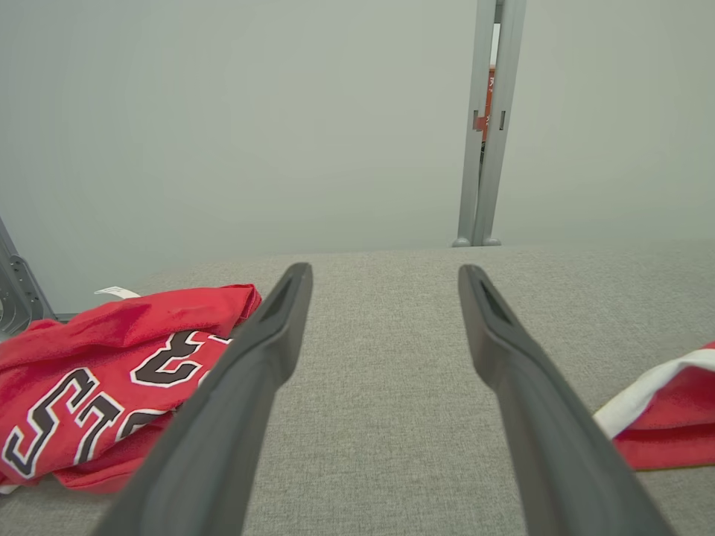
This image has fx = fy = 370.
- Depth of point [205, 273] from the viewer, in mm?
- about 450 mm
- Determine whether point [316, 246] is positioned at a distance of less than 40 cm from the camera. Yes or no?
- no
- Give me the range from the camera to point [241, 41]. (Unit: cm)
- about 59.8 cm
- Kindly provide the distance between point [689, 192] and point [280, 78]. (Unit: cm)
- about 85.3 cm
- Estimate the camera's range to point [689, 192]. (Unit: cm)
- about 71.0 cm
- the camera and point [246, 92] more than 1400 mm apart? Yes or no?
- no
